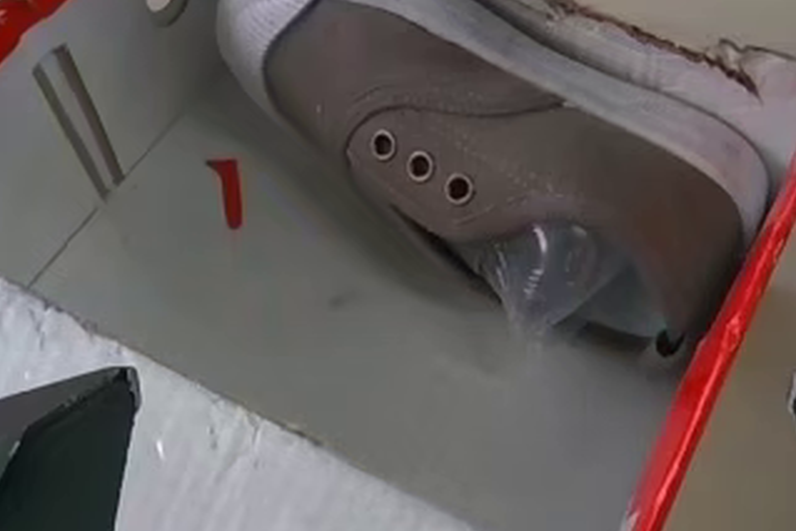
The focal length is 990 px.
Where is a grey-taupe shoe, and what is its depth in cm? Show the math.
Location: (532, 163)
Edge pixels: (427, 232), (528, 35)
Span in the image = √((528 - 427)² + (232 - 35)²) = 221 px
Actual span ≈ 5.9 cm
Distance = focal length · actual span / span in the image = 990 · 5.9 / 221 = 26.4 cm
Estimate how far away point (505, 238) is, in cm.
24.3
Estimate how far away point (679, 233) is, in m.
0.234
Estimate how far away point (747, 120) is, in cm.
24.2
